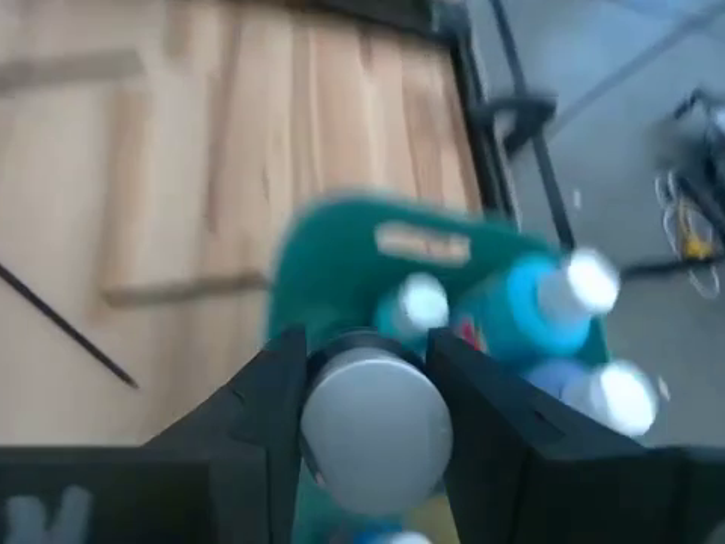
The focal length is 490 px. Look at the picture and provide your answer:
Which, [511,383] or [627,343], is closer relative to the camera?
[511,383]

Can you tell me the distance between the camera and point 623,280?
180.6cm

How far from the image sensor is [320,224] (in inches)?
10.17

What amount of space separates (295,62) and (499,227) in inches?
10.76

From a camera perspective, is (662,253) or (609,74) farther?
(609,74)

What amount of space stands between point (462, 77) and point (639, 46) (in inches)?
106.69

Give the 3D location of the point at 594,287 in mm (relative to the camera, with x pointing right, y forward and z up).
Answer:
(104, 228, -7)

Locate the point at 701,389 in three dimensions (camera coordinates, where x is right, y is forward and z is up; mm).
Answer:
(1131, 1711, -392)

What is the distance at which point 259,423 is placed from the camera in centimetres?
6.3

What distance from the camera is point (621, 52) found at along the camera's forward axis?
2.563 meters

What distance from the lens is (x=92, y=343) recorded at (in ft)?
0.928

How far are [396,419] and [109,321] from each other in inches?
10.44

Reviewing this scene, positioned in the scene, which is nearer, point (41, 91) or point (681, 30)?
point (41, 91)

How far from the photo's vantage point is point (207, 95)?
0.396 metres

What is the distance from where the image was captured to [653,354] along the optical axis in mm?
1699

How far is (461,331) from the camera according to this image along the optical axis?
0.917 feet

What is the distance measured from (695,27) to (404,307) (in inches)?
143.48

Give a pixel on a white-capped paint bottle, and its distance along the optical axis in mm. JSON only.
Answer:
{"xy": [366, 416], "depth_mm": 83}
